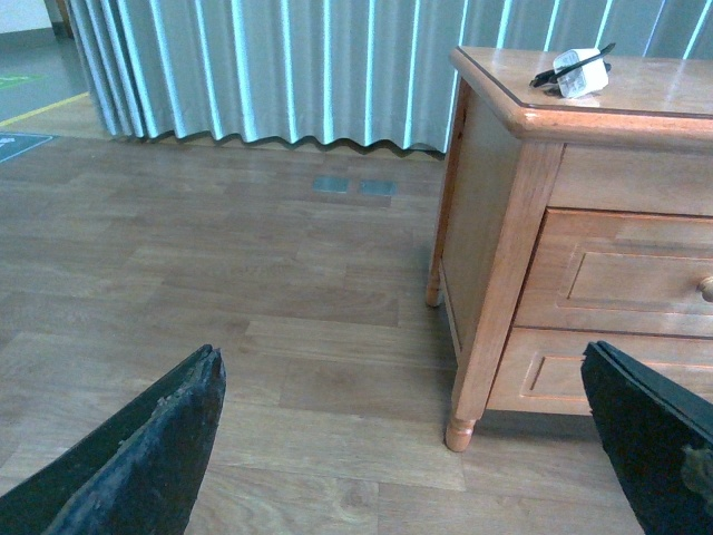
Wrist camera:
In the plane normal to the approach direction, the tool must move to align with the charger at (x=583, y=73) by 18.7 cm right and 2.7 cm up.
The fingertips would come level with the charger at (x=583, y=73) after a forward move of 33.8 cm.
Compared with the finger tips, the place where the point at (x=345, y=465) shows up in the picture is lower.
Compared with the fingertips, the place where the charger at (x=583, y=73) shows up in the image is higher.
